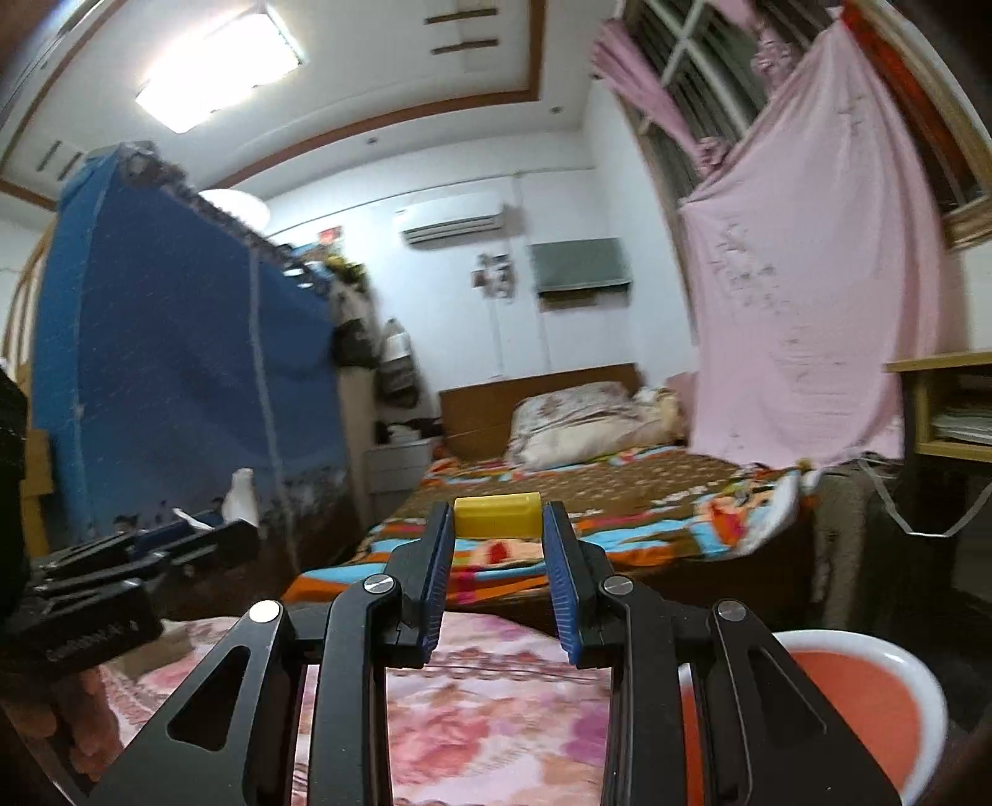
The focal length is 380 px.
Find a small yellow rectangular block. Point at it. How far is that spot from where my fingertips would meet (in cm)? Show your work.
Where the fingertips would meet: pixel (494, 519), depth: about 12.9 cm
Small yellow rectangular block: pixel (498, 513), depth: about 12.4 cm
Ahead = object depth - fingertip depth = 12.4 - 12.9 = -0.5 cm
Right of the fingertips: about 0.1 cm
Down from the fingertips: about -0.3 cm
Distance = sqrt(ahead^2 + right^2 + down^2) = sqrt((-0.5)^2 + 0.1^2 + (-0.3)^2) = 0.6 cm
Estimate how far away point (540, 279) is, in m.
2.607
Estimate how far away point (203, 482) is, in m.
0.849
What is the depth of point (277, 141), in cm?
228.3
